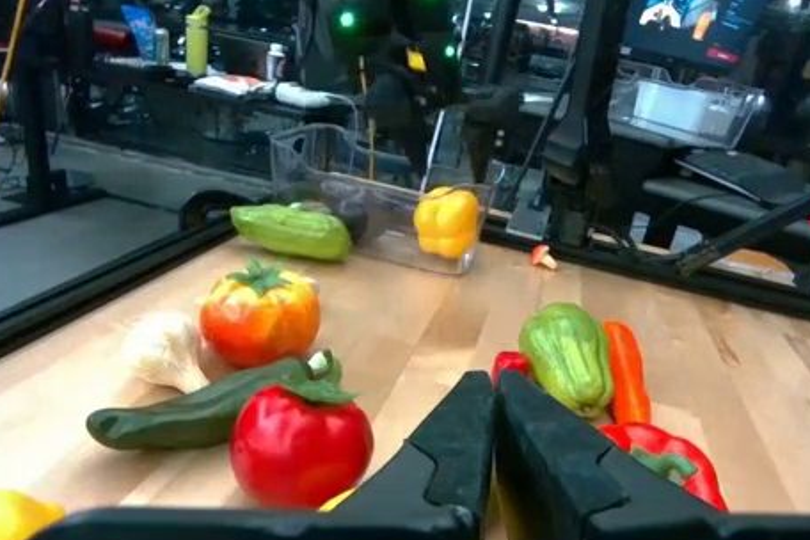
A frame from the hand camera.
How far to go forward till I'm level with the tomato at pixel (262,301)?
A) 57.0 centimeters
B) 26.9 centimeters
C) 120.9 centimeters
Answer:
B) 26.9 centimeters
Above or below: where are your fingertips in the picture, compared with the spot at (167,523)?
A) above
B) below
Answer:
A) above
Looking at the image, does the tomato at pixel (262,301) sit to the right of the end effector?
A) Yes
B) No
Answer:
B) No
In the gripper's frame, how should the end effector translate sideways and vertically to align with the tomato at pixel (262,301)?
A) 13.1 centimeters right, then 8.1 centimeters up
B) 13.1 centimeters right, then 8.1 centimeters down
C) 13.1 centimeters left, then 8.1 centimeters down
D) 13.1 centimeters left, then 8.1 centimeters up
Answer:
C) 13.1 centimeters left, then 8.1 centimeters down
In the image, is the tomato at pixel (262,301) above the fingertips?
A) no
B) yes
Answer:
B) yes
